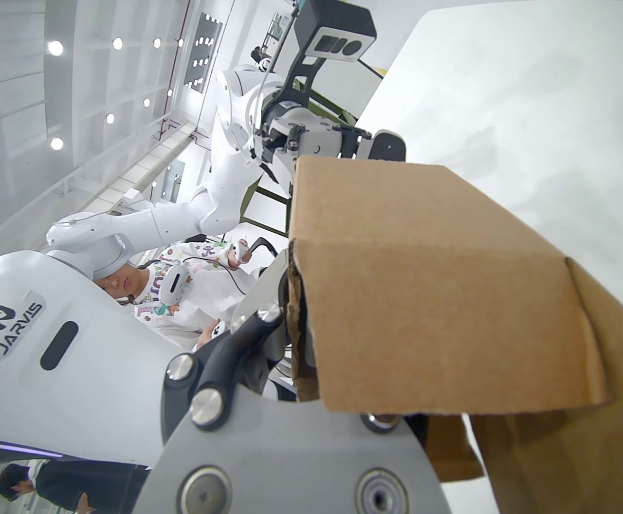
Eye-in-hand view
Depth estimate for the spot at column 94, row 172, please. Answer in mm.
Close to 4296 mm.
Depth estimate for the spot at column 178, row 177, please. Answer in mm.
Close to 5514 mm.
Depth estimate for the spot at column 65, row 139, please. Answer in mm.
Close to 3519 mm.
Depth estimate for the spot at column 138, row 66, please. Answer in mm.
Close to 4276 mm.
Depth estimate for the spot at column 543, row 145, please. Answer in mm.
Close to 201 mm.
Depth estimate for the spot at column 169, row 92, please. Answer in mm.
Close to 5372 mm.
